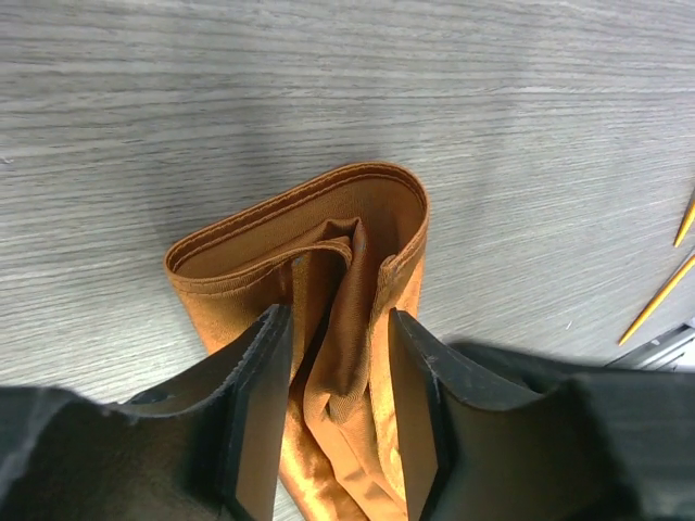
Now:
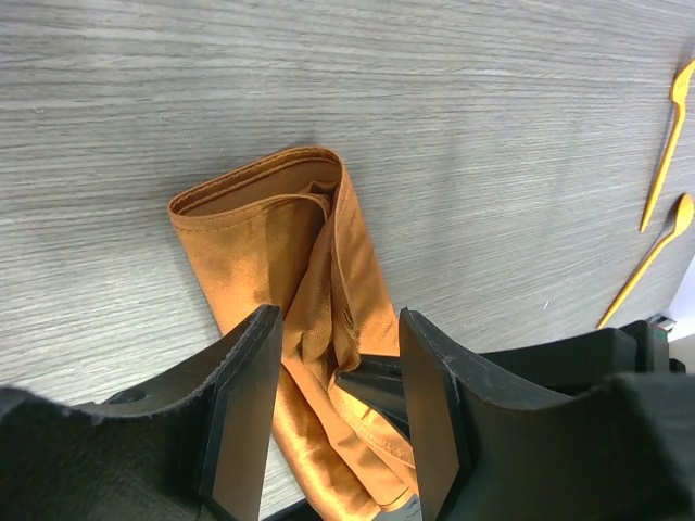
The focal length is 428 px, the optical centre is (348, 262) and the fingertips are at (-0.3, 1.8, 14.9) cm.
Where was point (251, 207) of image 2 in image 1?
[260, 267]
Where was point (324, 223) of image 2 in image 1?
[346, 270]
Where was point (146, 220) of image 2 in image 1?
[138, 272]
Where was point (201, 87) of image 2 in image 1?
[201, 123]
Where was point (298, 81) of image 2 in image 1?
[314, 111]
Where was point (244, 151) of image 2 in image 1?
[251, 191]
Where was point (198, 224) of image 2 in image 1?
[199, 286]
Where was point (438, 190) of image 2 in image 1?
[465, 219]
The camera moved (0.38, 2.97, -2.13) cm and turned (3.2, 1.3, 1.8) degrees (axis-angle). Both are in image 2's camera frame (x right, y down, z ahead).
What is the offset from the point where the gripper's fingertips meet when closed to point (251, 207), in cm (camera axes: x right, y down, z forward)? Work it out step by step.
Same point in image 1: (260, 267)
Lens distortion: small
Corrected for the turn = (260, 267) rotated by (-3.2, -1.3, -1.8) degrees = (250, 294)
Shift in y = 294 - 207 = 87 px
Pixels from centre = 294 - 262 = 32 px
Depth = (focal length × move down - pixels from centre × move ahead) / shift = (428 × 2.97 - 32 × (-2.13)) / 87 = (1271.16 - (-68.16)) / 87 = 1339.32 / 87 = 15.4 cm
Right of the camera = (x - centre x) × depth / focal length = (251 - 348) × 15.4 / 428 = -3.5 cm
Down from the camera = (y - centre y) × depth / focal length = (207 - 262) × 15.4 / 428 = -2.0 cm
Offset = (right, down, depth) - fingertips = (-3.5, -2.0, 15.4) - (-0.3, 1.8, 14.9) = (-3.2, -3.8, 0.5) cm
Between the fingers? no
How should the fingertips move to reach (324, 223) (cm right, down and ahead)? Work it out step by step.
Same point in image 1: (346, 270)
Lens distortion: small
Corrected for the turn = (346, 270) rotated by (-3.2, -1.3, -1.8) degrees = (337, 294)
Shift in y = 294 - 223 = 71 px
Pixels from centre = 294 - 262 = 32 px
Depth = (focal length × move down - pixels from centre × move ahead) / shift = (428 × 2.97 - 32 × (-2.13)) / 71 = (1271.16 - (-68.16)) / 71 = 1339.32 / 71 = 18.9 cm
Right of the camera = (x - centre x) × depth / focal length = (324 - 348) × 18.9 / 428 = -1.1 cm
Down from the camera = (y - centre y) × depth / focal length = (223 - 262) × 18.9 / 428 = -1.7 cm
Offset = (right, down, depth) - fingertips = (-1.1, -1.7, 18.9) - (-0.3, 1.8, 14.9) = (-0.8, -3.5, 4.0) cm
Between the fingers? no
